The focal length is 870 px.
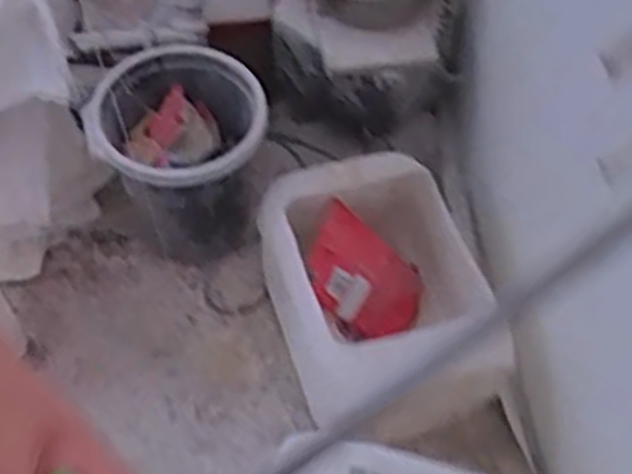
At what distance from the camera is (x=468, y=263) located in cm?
130.7

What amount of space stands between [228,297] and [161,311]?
11.9 centimetres

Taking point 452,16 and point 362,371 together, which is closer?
point 362,371

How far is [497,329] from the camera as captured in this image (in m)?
1.202

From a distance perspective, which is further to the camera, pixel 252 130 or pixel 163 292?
pixel 163 292

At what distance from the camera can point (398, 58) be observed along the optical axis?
1.429 m

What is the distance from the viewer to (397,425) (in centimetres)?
128.2

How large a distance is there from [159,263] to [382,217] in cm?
41.5

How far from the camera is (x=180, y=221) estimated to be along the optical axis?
1381mm

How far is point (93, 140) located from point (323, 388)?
0.505m

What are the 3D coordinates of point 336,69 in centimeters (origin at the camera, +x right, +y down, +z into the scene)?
(3.4, -28.2, 146.1)

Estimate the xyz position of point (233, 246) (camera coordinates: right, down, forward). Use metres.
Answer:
(-0.143, 0.016, 1.512)

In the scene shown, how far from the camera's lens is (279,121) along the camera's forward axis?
1710mm

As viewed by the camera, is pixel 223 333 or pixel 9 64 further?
pixel 223 333

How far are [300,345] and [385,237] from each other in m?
0.220

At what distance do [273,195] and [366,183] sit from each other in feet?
0.516

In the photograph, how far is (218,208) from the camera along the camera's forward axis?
4.561 ft

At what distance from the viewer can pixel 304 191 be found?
4.461 ft

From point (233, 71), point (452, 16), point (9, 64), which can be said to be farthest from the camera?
point (452, 16)

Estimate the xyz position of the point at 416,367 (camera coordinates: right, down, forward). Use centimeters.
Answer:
(14.6, 18.9, 126.1)

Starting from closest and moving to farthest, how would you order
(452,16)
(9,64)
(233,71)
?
(9,64), (233,71), (452,16)

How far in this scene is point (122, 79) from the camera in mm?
1431

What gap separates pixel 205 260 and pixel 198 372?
208 millimetres
